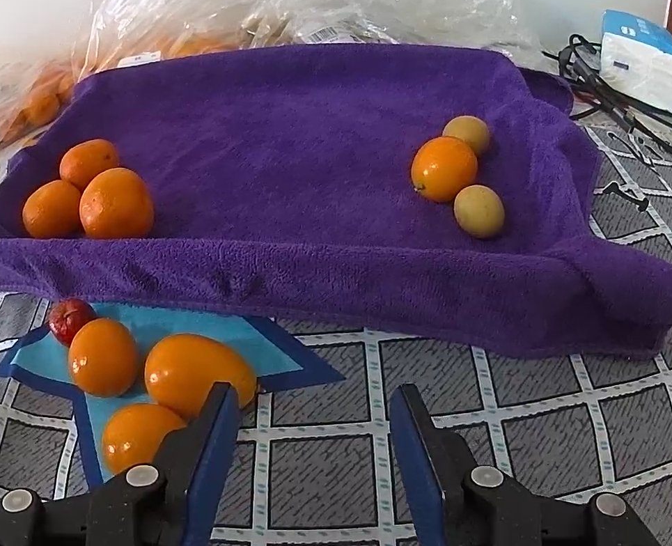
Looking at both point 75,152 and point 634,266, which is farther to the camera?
point 75,152

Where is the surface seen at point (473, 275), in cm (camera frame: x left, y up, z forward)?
(-4.9, -0.1, 14.7)

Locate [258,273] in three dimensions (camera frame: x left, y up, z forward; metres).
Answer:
(0.029, 0.000, 0.161)

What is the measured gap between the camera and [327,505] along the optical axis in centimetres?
13.0

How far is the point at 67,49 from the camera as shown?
0.39 m

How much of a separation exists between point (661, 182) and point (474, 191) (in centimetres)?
16.0

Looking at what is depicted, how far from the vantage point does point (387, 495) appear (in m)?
0.13

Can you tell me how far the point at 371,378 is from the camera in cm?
16.1

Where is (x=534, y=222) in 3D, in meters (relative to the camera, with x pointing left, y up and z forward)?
(-0.097, 0.025, 0.193)

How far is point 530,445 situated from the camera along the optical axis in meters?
0.14

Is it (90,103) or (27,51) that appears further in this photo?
(27,51)

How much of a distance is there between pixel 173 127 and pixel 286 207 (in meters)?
0.14

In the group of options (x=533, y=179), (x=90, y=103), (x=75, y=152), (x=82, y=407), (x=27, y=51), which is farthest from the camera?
(x=27, y=51)

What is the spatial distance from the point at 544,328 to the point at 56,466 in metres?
0.20

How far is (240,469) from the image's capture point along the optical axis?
0.14m

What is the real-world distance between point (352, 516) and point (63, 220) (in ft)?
0.70

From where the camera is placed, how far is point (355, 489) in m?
0.13

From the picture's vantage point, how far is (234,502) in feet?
0.43

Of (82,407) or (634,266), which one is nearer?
(634,266)

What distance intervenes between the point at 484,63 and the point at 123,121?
275 mm

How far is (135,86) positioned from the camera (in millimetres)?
302

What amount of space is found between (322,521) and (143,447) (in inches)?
2.54

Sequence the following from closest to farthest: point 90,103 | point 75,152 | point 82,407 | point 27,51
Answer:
1. point 82,407
2. point 75,152
3. point 90,103
4. point 27,51
